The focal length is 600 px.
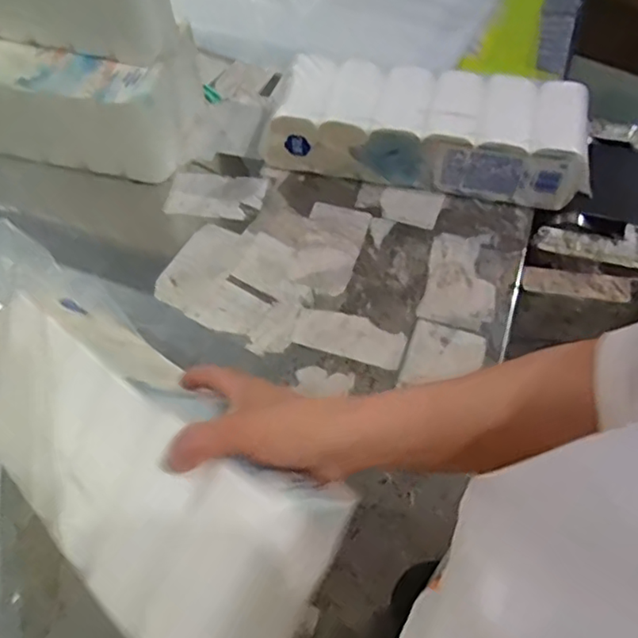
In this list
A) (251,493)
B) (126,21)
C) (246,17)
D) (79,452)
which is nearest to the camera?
(251,493)

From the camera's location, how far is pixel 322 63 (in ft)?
2.711

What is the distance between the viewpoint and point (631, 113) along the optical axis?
5.426 feet

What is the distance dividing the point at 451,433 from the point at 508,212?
502mm

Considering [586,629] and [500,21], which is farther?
[500,21]

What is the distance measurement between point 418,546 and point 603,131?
0.656 meters

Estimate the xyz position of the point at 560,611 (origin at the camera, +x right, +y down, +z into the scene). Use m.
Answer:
(0.084, 0.102, 0.219)

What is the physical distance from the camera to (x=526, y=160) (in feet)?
2.424

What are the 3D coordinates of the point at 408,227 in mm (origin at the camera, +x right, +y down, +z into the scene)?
(113, -117, 781)

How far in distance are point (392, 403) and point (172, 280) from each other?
432 millimetres

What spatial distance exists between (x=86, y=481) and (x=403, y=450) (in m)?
0.220

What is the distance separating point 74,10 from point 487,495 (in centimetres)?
72.1

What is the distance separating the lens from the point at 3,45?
2.589 feet

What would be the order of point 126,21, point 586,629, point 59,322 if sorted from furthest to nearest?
point 126,21 > point 59,322 > point 586,629

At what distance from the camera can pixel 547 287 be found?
731mm

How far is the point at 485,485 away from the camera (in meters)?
0.288

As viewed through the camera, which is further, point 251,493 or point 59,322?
point 59,322

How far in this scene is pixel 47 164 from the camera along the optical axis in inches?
33.69

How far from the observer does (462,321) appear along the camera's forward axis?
0.693 meters

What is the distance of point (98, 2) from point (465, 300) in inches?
21.52

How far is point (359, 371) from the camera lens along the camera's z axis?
0.655 meters

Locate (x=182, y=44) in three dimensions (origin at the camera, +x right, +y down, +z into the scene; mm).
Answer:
(-184, -368, 798)

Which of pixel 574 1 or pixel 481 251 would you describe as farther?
pixel 574 1
